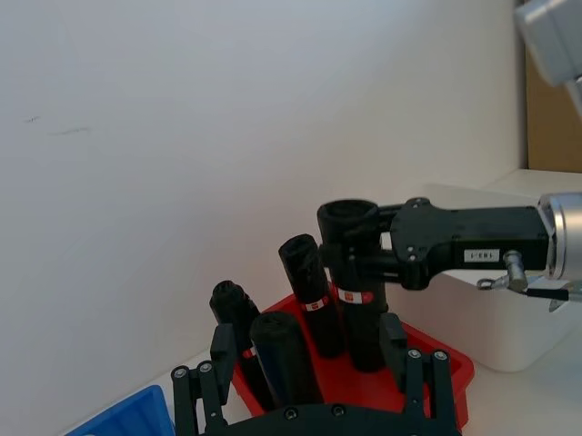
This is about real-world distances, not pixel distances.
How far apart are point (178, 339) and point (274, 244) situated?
19.6 centimetres

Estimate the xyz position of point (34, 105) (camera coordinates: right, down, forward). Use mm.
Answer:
(-283, -117, 388)

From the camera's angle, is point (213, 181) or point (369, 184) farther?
point (369, 184)

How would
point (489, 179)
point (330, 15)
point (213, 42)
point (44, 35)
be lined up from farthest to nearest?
point (489, 179), point (330, 15), point (213, 42), point (44, 35)

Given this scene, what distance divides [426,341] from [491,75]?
2.054ft

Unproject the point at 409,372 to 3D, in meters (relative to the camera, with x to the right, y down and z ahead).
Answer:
(0.049, 0.067, 0.149)

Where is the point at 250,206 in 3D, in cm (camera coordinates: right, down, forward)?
(-6.2, -0.9, 53.1)

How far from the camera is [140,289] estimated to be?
47.6 centimetres

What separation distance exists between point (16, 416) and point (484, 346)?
544mm

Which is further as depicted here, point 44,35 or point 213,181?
point 213,181

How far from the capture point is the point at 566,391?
0.333m

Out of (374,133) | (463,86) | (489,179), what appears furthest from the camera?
(489,179)

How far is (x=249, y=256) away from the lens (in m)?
0.545

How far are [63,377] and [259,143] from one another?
1.309 feet

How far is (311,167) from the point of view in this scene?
56.9 centimetres

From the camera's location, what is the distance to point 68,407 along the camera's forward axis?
0.460 metres

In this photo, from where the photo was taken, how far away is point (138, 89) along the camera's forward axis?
1.424 ft

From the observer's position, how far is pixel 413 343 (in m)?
0.358

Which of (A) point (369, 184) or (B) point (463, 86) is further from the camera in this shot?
(B) point (463, 86)

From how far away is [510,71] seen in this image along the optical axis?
758 mm

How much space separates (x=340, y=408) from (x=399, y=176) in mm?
580

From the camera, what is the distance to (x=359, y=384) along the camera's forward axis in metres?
0.405

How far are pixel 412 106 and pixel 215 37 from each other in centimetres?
36.7
